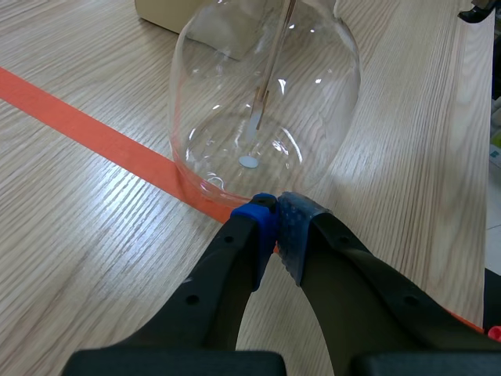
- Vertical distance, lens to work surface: 15.4 cm.
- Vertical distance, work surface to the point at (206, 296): 8.4 cm.
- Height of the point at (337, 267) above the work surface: 7.6 cm.
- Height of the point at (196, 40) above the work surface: 7.1 cm.
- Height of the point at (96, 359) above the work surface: 10.1 cm.
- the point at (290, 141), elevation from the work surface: 0.0 cm.
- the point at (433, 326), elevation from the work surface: 9.8 cm.
